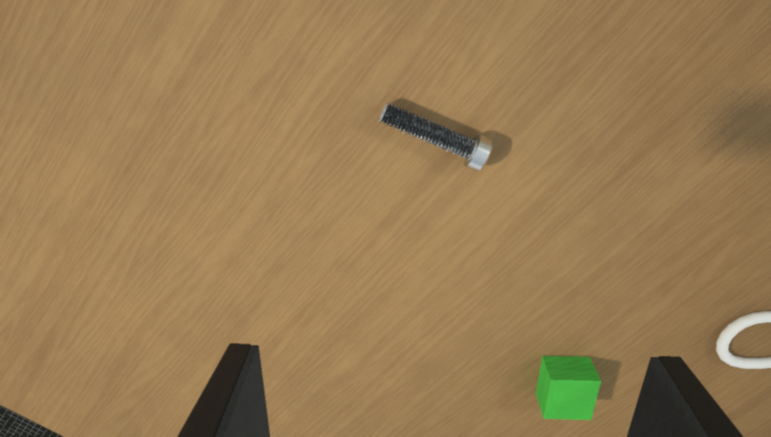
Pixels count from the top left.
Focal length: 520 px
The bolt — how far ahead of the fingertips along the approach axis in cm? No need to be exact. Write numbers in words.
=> nineteen centimetres
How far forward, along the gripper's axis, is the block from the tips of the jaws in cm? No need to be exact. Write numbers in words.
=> eighteen centimetres
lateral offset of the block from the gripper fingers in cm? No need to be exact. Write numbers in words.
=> right: ten centimetres
